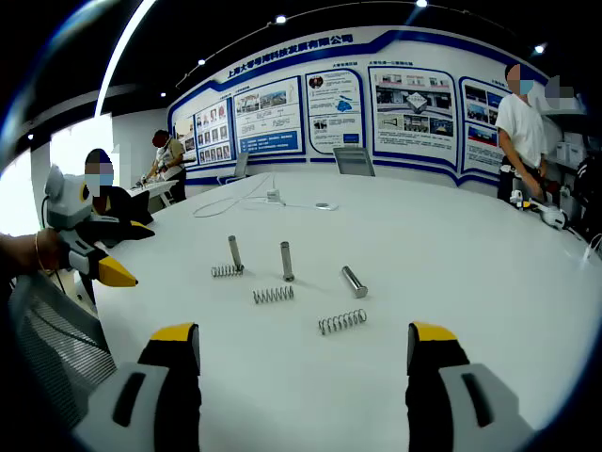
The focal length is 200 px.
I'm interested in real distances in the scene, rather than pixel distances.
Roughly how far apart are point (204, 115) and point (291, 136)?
193.3 cm

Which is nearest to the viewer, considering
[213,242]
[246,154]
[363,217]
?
[213,242]

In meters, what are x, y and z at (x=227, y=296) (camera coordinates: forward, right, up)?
(0.250, -0.107, -0.087)

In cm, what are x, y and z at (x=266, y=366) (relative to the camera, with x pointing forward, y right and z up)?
(15.5, -3.6, -12.7)

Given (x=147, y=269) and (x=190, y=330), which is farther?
(x=147, y=269)

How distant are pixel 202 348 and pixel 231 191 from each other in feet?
2.631

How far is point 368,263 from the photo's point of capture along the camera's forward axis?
30.3cm

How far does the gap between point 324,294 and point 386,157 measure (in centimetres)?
210.0

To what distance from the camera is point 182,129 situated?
3.229 meters

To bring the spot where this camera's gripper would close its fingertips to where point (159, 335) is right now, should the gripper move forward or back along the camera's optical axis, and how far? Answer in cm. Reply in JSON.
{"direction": "back", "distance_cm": 4.9}

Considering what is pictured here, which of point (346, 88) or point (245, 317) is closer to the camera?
point (245, 317)

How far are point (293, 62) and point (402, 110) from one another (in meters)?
1.463

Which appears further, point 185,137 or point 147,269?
point 185,137

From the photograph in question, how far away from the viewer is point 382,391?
0.120 meters

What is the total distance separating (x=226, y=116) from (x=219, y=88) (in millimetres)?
585

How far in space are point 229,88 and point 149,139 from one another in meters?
2.473

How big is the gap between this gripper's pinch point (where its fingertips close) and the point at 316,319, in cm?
9.3

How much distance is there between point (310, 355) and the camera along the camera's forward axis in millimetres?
167

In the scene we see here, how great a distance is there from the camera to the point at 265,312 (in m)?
0.223

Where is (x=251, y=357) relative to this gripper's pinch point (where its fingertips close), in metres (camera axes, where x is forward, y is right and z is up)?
(0.039, -0.057, -0.062)

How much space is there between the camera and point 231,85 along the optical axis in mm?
2311

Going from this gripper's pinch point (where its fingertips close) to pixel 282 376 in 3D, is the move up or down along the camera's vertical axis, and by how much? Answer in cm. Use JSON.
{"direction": "down", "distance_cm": 6.8}

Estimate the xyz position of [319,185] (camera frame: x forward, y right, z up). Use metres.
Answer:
(0.856, 0.065, 0.213)

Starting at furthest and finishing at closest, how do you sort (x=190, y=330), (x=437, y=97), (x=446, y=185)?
(x=446, y=185), (x=437, y=97), (x=190, y=330)

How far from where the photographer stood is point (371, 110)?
1.752 meters

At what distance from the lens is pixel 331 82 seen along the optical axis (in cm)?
177.4

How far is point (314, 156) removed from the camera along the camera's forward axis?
2.323 metres
